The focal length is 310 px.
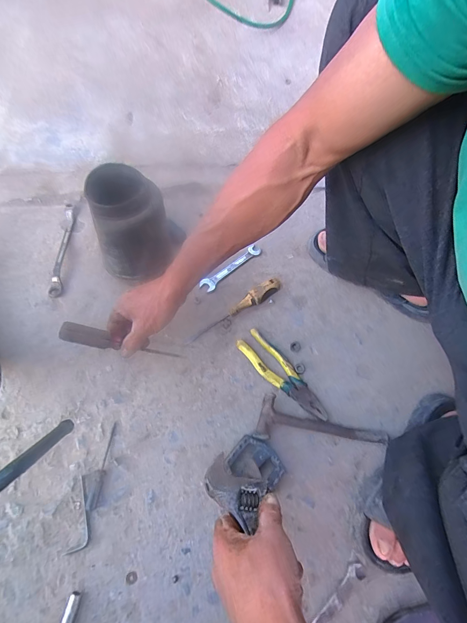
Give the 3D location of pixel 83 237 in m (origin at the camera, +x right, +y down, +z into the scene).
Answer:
(-0.324, -0.160, 0.666)

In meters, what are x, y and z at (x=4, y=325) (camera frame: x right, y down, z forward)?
(-0.424, 0.026, 0.572)

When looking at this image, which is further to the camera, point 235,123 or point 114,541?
point 235,123

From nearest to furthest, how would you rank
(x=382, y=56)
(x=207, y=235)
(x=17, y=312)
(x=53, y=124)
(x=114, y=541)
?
(x=382, y=56), (x=207, y=235), (x=114, y=541), (x=17, y=312), (x=53, y=124)

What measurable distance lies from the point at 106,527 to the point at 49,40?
1012mm

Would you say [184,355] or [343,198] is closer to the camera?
[343,198]

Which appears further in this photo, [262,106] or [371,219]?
[262,106]

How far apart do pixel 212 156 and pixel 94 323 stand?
0.476 meters

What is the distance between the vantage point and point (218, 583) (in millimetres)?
286

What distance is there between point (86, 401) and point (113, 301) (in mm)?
193

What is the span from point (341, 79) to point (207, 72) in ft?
2.038

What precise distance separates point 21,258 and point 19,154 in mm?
267

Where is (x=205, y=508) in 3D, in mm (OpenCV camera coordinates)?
(-43, 304, 475)

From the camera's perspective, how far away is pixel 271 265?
0.651 m

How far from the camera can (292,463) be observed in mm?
499

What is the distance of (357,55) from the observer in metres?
0.258

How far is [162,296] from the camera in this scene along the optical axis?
0.423 metres

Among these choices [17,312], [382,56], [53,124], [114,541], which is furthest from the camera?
[53,124]

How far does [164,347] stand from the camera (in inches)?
22.11

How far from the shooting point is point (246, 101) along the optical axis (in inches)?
29.08

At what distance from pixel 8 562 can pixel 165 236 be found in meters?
0.539

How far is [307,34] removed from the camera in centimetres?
77.2

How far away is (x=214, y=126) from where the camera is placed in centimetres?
73.9
